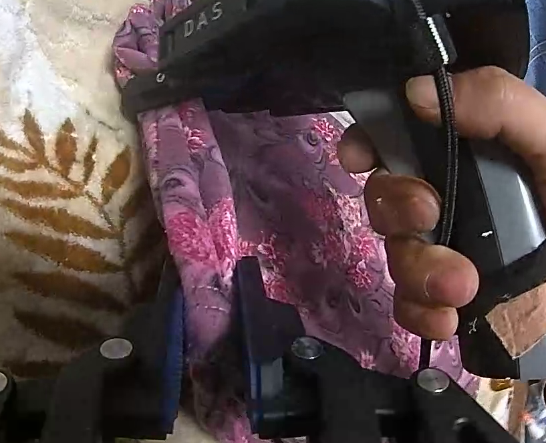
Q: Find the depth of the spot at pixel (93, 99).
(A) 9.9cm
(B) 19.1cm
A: (B) 19.1cm
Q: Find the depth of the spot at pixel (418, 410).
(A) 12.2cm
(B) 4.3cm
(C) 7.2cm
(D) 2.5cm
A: (C) 7.2cm
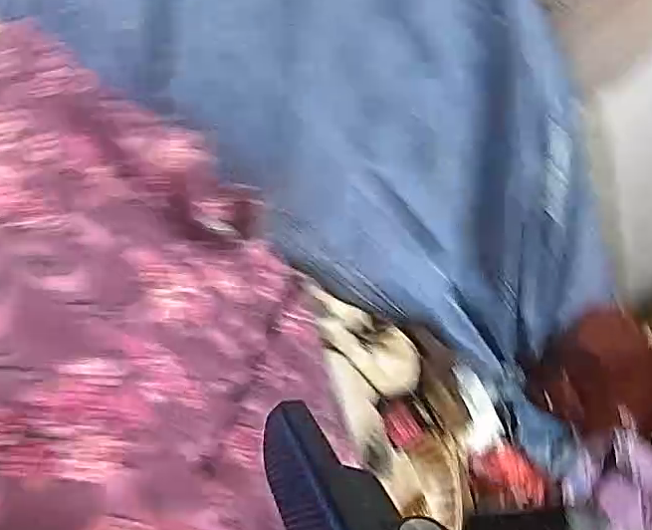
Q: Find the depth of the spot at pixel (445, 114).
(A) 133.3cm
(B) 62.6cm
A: (B) 62.6cm
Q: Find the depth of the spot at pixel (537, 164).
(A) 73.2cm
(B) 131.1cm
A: (A) 73.2cm
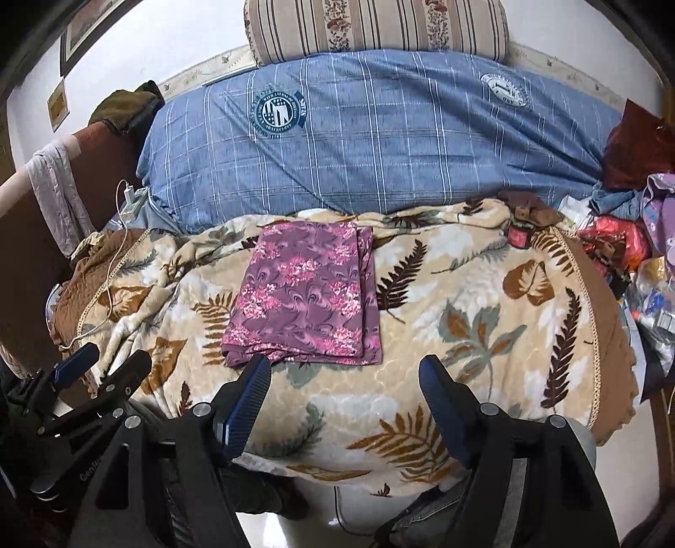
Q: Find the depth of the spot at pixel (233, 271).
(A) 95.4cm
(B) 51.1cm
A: (B) 51.1cm
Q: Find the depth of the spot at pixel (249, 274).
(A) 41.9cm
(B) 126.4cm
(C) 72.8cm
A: (A) 41.9cm
